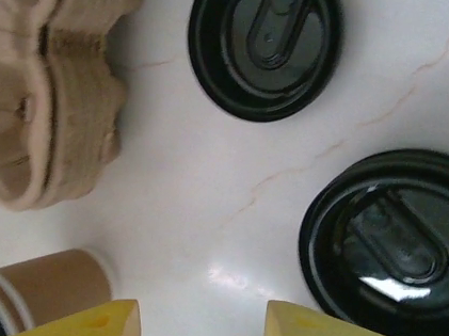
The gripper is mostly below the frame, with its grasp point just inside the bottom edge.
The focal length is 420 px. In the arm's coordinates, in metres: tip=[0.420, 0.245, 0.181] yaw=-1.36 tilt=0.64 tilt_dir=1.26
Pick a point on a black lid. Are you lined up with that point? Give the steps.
Black lid: pixel (266, 26)
Where the gripper would land if lowered straight down: (337, 211)
Offset right in the picture ≈ -0.053 m
Offset up in the picture ≈ 0.089 m
Picture right, in the arm's axes = (cos(yaw), sin(yaw)) = (cos(-1.36), sin(-1.36)) = (0.209, -0.978)
Picture up, in the arm's axes = (-sin(yaw), cos(yaw)) = (0.978, 0.209)
Move = offset right × picture right + offset up × picture up = -0.053 × (0.209, -0.978) + 0.089 × (0.978, 0.209) = (0.076, 0.070) m
New position = tip + move = (0.420, 0.245) + (0.076, 0.070) = (0.496, 0.315) m
Length of the move = √(0.076² + 0.070²) = 0.103 m
Lined up (within 0.02 m)? 0.103 ≥ 0.02, so no
